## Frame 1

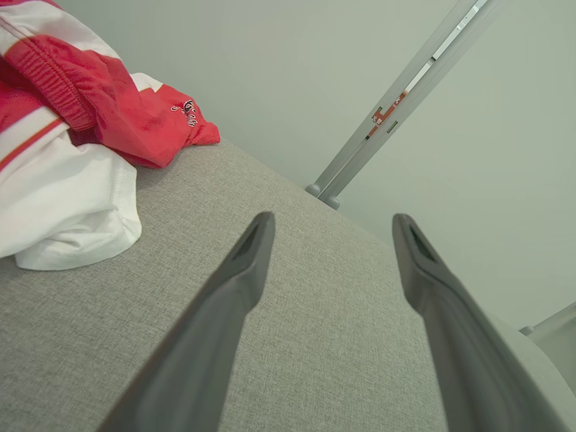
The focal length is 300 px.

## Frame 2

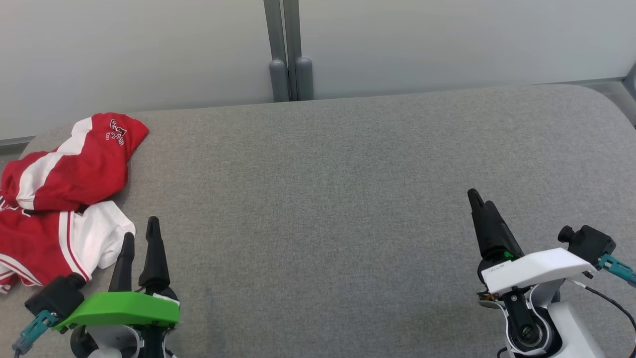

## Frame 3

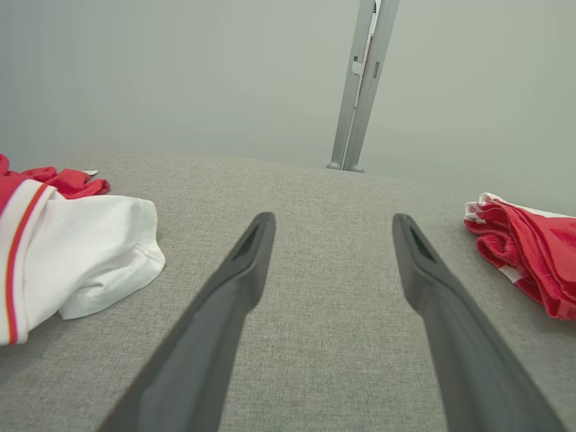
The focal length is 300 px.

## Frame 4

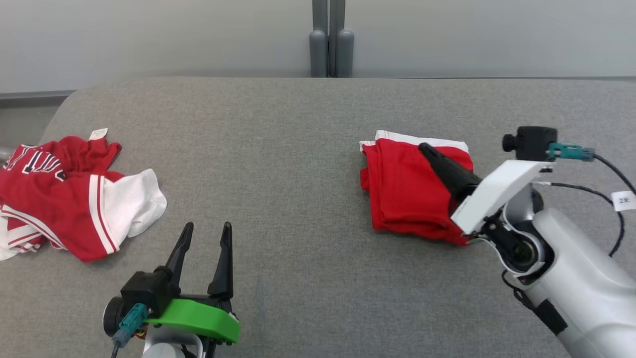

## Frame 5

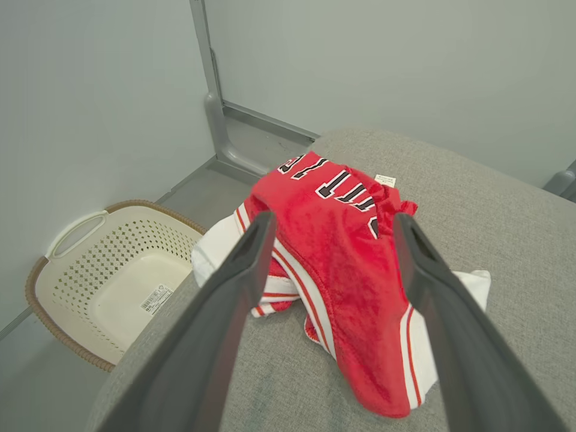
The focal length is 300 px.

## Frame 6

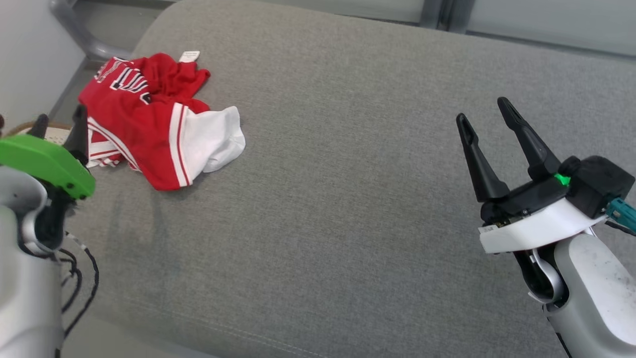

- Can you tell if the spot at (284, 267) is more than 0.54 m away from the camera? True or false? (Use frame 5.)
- False.
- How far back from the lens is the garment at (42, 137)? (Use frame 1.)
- 0.190 m.
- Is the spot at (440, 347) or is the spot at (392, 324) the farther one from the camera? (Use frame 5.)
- The spot at (392, 324).
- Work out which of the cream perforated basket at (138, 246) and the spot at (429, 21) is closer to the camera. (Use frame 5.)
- The spot at (429, 21).
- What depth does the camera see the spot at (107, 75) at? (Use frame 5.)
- 0.482 m.
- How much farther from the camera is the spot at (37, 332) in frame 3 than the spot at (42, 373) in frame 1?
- 0.038 m.
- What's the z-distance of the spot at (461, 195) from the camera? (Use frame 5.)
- 0.343 m.
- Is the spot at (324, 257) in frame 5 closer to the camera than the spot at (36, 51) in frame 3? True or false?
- True.
